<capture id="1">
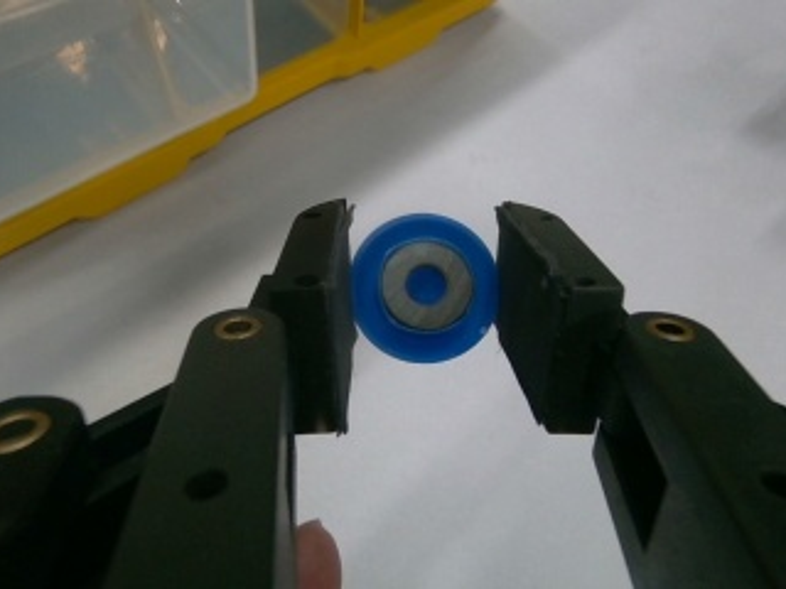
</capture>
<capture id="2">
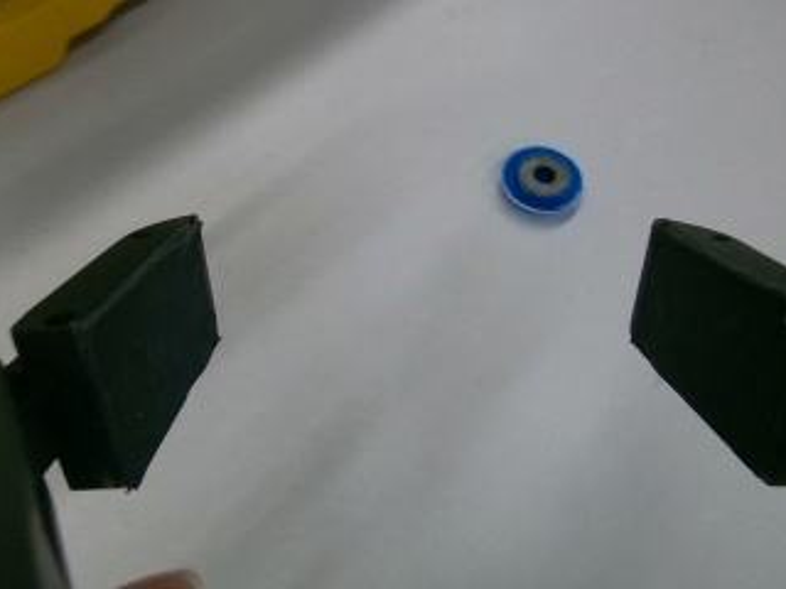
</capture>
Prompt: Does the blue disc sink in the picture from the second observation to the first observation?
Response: Yes.

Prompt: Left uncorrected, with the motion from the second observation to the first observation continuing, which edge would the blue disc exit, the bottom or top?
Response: Bottom.

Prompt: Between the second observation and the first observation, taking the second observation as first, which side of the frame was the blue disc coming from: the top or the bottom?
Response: The top.

